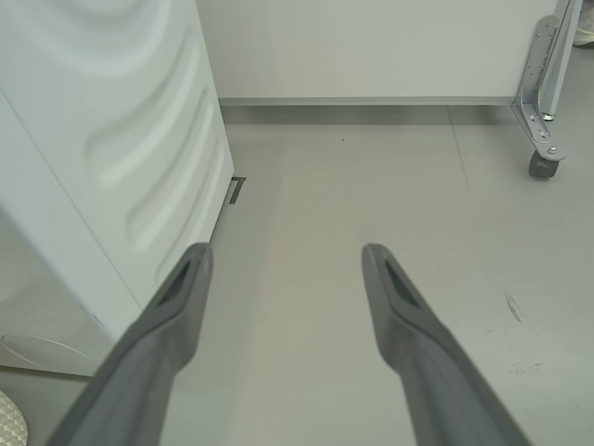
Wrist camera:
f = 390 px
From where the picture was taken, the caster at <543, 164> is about 0.75 m away.
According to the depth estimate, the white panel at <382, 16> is 0.76 m from the camera.
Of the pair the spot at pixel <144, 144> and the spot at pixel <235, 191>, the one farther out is the spot at pixel <235, 191>.
